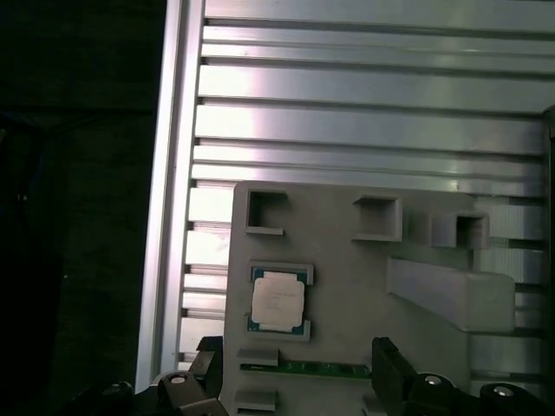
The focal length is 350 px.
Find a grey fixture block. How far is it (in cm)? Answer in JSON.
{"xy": [474, 301], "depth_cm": 16.7}
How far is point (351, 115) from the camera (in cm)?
32.4
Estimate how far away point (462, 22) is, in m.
0.33
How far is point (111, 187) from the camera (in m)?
1.18
